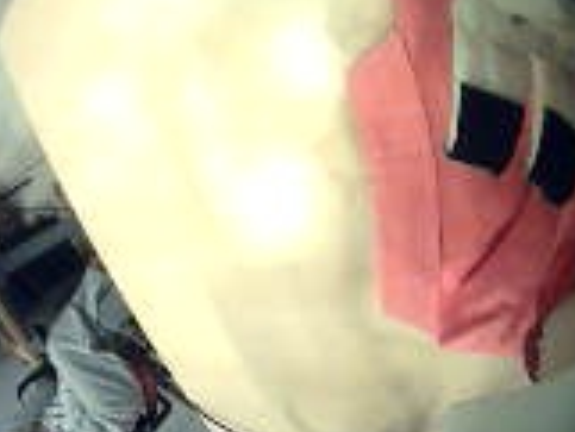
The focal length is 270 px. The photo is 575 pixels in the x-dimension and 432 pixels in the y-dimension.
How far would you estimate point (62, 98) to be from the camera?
0.198 metres

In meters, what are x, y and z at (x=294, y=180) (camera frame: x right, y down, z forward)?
(0.006, -0.025, 0.195)

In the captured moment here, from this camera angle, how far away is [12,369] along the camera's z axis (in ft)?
3.457

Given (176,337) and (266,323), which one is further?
(176,337)

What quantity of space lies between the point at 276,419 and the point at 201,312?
207 millimetres

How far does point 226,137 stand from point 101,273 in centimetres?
95.5

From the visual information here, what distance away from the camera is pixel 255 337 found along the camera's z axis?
0.268m

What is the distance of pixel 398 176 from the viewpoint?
14.7 centimetres

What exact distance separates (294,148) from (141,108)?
0.130 m

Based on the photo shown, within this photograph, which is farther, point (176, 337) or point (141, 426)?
point (141, 426)

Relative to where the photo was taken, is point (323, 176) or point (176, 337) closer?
point (323, 176)

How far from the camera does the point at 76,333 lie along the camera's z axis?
647 mm

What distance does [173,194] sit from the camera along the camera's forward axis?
0.723ft

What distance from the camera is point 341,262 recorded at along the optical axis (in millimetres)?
213

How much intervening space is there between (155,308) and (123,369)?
81.0 cm

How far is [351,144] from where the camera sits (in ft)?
0.585

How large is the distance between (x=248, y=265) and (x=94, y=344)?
84.7 cm

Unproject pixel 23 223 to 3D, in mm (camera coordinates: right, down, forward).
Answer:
(-2063, 29, 1418)

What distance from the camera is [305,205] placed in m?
0.201

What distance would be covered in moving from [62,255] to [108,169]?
1.765 meters

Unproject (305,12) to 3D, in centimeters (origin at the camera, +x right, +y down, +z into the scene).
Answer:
(2.2, -12.3, 14.9)
